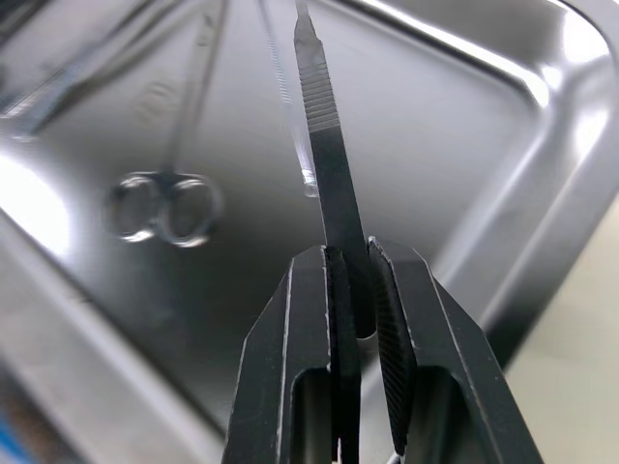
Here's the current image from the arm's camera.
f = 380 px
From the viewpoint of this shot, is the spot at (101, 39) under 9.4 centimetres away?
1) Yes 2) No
2

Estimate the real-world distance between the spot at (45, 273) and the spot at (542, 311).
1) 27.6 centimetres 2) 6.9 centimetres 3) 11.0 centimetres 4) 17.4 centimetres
4

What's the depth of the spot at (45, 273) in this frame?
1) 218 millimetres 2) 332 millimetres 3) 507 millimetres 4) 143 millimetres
4

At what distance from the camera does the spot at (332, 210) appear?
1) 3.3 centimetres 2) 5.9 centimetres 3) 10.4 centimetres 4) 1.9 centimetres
3

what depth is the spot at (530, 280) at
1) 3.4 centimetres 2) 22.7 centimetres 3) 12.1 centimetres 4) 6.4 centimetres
3

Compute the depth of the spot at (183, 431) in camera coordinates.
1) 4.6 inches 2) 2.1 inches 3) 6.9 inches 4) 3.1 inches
1

